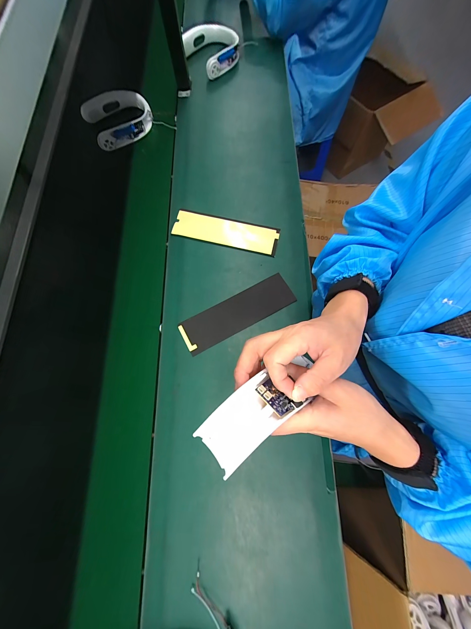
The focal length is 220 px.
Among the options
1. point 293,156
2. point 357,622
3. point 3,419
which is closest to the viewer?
point 357,622

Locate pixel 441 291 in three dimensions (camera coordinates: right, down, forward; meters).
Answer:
(0.160, -0.018, 0.174)

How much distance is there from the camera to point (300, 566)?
436mm

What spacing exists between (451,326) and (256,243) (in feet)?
1.69

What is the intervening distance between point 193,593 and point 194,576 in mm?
23

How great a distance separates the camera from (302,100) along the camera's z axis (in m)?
1.09

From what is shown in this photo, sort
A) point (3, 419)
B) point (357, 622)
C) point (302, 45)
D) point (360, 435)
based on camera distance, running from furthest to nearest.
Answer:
point (302, 45)
point (3, 419)
point (357, 622)
point (360, 435)

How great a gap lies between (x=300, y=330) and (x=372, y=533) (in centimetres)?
56.3

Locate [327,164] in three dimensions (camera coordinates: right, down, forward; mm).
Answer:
(641, -1049, 1566)

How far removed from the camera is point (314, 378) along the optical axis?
196 millimetres

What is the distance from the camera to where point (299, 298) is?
22.86 inches

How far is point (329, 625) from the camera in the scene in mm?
434

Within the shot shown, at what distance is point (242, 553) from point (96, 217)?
127.6 cm

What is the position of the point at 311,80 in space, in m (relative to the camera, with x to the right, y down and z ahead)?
(0.353, -1.084, 1.039)

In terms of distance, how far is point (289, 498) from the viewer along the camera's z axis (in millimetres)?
471

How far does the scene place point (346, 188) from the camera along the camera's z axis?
3.697ft

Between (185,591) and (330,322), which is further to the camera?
(185,591)

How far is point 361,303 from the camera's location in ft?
0.80

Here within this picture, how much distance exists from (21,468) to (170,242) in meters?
0.99

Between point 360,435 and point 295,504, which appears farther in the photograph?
point 295,504

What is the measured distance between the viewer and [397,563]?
424 millimetres

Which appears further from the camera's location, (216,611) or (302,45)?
(302,45)

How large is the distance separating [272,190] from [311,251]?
0.40 m
